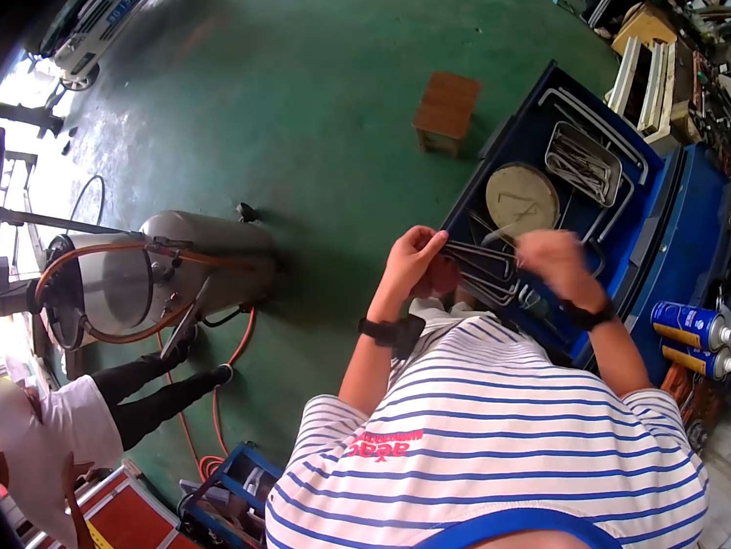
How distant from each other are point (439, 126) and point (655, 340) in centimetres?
97.2

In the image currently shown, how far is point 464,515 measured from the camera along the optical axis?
12.7cm

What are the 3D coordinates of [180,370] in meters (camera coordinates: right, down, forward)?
(-1.150, 0.545, 1.522)

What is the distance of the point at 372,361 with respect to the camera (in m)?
0.414

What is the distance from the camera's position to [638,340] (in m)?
0.367

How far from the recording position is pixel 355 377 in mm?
416

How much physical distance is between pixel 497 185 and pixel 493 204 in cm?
4.4

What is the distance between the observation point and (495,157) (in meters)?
0.519

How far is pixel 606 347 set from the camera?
0.947 ft

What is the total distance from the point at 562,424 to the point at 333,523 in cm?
18.3

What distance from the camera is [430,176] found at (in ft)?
4.157

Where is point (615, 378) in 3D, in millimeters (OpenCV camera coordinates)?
(334, 137, 284)

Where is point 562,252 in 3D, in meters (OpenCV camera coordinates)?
(0.210, -0.028, 0.274)

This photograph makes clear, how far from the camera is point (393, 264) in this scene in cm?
43.7

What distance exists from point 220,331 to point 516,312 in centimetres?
147.6

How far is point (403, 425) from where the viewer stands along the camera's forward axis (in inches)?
8.25
